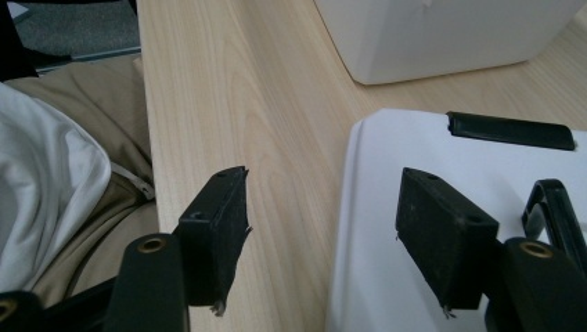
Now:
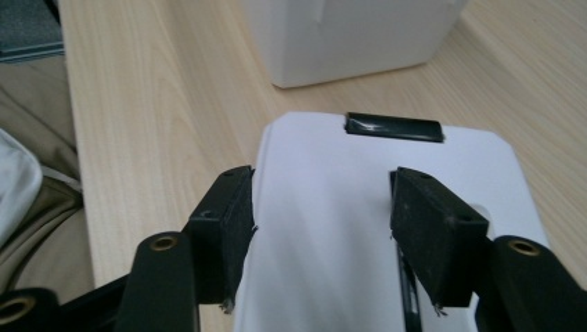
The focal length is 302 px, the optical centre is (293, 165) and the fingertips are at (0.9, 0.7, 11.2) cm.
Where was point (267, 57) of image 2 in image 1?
[353, 50]
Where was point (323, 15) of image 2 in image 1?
out of view
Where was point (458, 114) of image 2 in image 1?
[575, 118]
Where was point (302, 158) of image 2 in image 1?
[400, 161]
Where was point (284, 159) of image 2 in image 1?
[380, 161]
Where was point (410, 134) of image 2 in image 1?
[531, 139]
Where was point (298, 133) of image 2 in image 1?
[394, 133]
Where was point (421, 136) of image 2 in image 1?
[545, 142]
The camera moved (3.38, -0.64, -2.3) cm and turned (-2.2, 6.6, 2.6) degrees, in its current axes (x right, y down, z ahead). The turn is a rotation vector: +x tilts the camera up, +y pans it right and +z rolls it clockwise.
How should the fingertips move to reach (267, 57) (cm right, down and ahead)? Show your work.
Match in image 1: (353, 50)
Lens distortion: small
Corrected for the turn = (353, 50) rotated by (2.2, -6.6, -2.6) degrees = (313, 37)
Parallax in x = 313 − 267 = 46 px
Pixels from centre = 313 − 293 = 20 px
Depth = (focal length × move right − pixels from centre × move ahead) ÷ parallax = (302 × 3.38 − 20 × (-2.3)) ÷ 46 = (1020.76 − (-46)) ÷ 46 = 1066.76 ÷ 46 = 23.2 cm
Right of the camera = (x − centre x) × depth ÷ focal length = (267 − 293) × 23.2 ÷ 302 = -2.0 cm
Down from the camera = (y − centre y) × depth ÷ focal length = (57 − 165) × 23.2 ÷ 302 = -8.3 cm
From the fingertips = (right, down, depth) − fingertips = (-2.0, -8.3, 23.2) − (0.9, 0.7, 11.2) = (-2.9, -9.0, 12.0) cm
Would the fingertips close on that exact spot? no
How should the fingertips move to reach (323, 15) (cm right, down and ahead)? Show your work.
Match in image 1: out of view, so can't triangulate
Depth ≈ 19.2 cm
Right of the camera = (x − centre x) × depth ÷ focal length = (323 − 293) × 19.2 ÷ 302 = 1.9 cm
Down from the camera = (y − centre y) × depth ÷ focal length = (15 − 165) × 19.2 ÷ 302 = -9.5 cm
From the fingertips = (right, down, depth) − fingertips = (1.9, -9.5, 19.2) − (0.9, 0.7, 11.2) = (1.0, -10.2, 8.0) cm
Would the fingertips close on that exact spot? no
